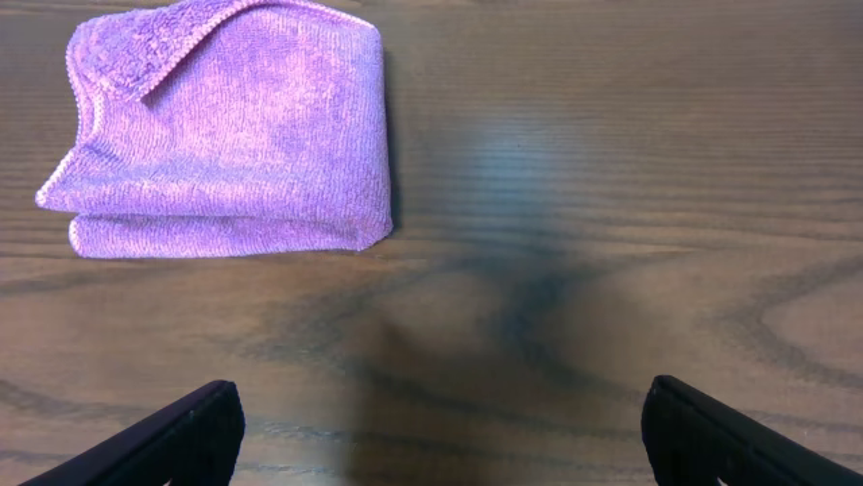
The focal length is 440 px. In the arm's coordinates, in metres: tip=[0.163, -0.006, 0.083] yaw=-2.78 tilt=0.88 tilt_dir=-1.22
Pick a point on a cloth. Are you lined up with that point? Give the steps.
Cloth: pixel (223, 164)
Spot straight below the gripper: (430, 418)
Gap right in the image ~ -0.097 m
Gap up in the image ~ 0.107 m
Image right, in the arm's axes = (cos(yaw), sin(yaw)) = (cos(-2.78), sin(-2.78)) = (-0.935, -0.354)
Image up, in the arm's axes = (-sin(yaw), cos(yaw)) = (0.354, -0.935)
Move = gap right * image right + gap up * image up = -0.097 * (-0.935, -0.354) + 0.107 * (0.354, -0.935) = (0.129, -0.066) m
New position = tip + move = (0.163, -0.006) + (0.129, -0.066) = (0.292, -0.072) m
Distance to move = sqrt(0.129**2 + (-0.066)**2) = 0.145 m
Lined up (within 0.02 m)? 0.145 >= 0.02, so no
